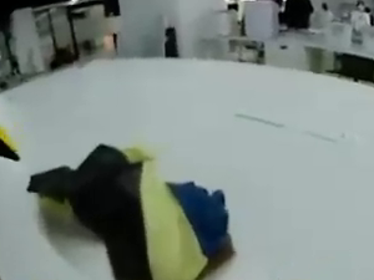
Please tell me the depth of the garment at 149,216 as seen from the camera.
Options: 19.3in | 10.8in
10.8in
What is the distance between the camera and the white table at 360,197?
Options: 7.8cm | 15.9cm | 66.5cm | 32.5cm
32.5cm
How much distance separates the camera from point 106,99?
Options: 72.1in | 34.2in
34.2in
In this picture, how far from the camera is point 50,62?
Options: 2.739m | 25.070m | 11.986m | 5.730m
5.730m
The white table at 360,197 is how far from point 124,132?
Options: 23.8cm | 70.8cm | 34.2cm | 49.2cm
49.2cm
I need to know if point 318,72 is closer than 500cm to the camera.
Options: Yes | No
Yes
